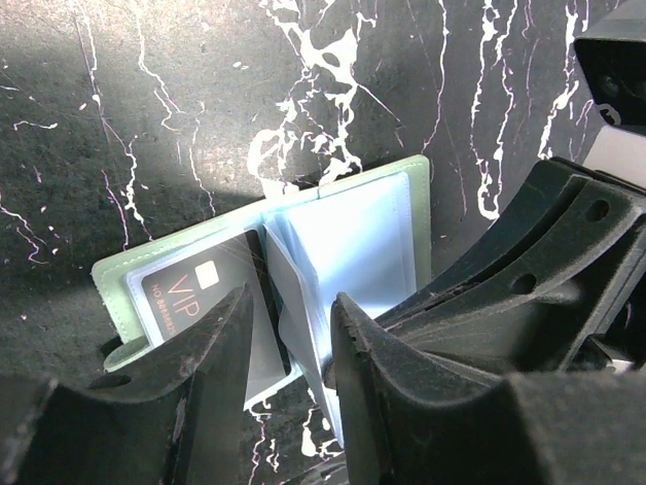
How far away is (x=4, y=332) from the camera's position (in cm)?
16.2

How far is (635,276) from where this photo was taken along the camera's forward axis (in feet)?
0.489

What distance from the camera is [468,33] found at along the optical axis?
0.225m

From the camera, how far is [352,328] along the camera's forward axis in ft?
0.354

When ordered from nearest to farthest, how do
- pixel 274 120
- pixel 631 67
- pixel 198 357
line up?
pixel 198 357, pixel 631 67, pixel 274 120

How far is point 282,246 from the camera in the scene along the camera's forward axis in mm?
193

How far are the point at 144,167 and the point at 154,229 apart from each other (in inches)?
1.01

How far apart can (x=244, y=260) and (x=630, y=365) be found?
0.151 m

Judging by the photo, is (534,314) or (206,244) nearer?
(534,314)

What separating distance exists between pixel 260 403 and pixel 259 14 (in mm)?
190

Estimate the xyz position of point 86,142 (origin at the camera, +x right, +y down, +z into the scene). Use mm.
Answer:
(-85, -36, 155)

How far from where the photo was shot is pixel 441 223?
263 millimetres

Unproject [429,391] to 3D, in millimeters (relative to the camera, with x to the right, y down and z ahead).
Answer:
(17, 23, 70)

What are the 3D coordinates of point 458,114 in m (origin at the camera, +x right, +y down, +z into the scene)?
(0.071, -0.067, 0.240)

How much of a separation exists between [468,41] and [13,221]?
0.219 m

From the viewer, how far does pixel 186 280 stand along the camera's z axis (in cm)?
19.3

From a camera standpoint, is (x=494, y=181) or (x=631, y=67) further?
(x=494, y=181)

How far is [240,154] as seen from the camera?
186 millimetres

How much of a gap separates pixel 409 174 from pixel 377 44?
0.219 ft

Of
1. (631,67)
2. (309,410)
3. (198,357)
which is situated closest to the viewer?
(198,357)

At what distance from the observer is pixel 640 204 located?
0.141 metres

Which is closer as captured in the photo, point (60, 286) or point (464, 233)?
point (60, 286)

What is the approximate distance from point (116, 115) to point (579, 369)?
7.33 inches
